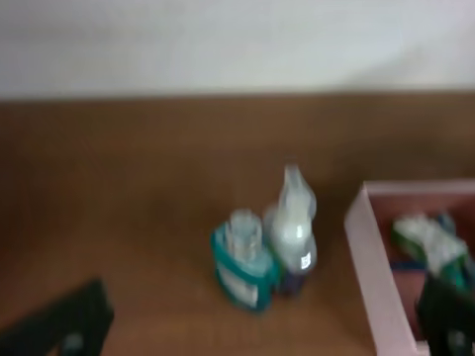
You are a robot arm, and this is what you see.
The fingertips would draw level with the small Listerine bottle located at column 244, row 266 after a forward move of 6.4 inches.
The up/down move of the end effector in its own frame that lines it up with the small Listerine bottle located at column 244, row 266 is 5.2 inches down.
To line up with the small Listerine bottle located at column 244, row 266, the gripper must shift left.
